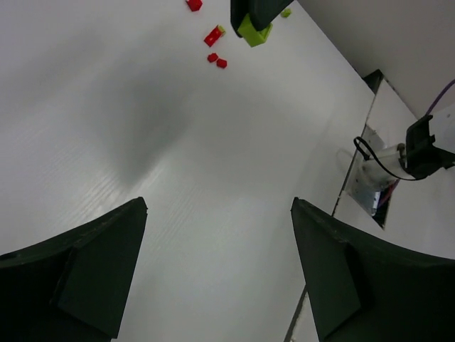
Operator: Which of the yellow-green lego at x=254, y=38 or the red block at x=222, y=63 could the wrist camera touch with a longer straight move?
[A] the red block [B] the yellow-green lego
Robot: A
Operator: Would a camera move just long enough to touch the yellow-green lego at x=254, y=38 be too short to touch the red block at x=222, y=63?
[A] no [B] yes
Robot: B
